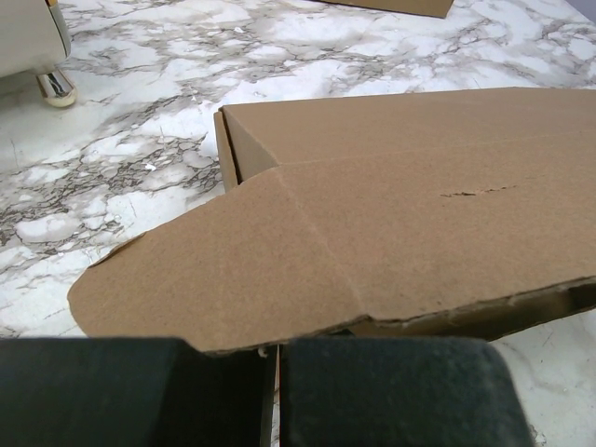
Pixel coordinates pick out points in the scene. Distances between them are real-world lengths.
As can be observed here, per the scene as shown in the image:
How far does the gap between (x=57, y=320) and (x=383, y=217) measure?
0.234 meters

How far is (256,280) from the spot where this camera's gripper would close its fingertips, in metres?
0.075

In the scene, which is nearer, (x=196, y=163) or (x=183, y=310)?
(x=183, y=310)

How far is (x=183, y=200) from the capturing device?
0.281 meters

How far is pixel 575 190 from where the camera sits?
84mm

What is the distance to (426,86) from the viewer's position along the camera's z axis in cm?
39.6

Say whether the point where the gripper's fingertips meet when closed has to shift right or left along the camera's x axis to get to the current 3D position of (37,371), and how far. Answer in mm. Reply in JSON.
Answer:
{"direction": "left", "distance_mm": 16}

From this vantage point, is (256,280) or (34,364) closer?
(34,364)

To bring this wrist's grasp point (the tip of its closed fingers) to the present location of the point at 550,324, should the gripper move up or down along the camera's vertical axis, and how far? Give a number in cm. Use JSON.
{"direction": "down", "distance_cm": 5.4}

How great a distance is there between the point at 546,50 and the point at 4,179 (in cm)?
60.8

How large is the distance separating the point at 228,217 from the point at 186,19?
1.284 feet

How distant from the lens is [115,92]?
32.5 cm

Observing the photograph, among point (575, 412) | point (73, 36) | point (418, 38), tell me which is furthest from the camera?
point (418, 38)

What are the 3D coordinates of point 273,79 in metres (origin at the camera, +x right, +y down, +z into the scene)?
(-0.028, -0.149, 0.365)

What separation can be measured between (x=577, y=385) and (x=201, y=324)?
0.294 metres

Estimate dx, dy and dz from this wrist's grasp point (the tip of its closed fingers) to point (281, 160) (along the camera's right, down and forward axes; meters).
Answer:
(0.002, -0.038, -0.044)

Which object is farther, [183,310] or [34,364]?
[183,310]

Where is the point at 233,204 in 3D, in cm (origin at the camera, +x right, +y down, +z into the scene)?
(-1.8, -0.6, 9.4)

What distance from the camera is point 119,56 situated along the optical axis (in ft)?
1.147

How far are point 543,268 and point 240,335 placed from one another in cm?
5.5

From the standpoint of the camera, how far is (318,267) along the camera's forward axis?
0.069m

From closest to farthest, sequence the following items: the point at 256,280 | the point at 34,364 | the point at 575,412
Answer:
1. the point at 34,364
2. the point at 256,280
3. the point at 575,412

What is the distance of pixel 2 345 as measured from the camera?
33mm

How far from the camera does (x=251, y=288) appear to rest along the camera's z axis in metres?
0.074

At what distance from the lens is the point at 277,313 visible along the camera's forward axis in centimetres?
6.7

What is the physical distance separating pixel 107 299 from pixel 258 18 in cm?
41.0

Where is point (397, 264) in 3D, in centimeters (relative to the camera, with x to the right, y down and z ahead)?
(1.7, 0.7, 6.6)
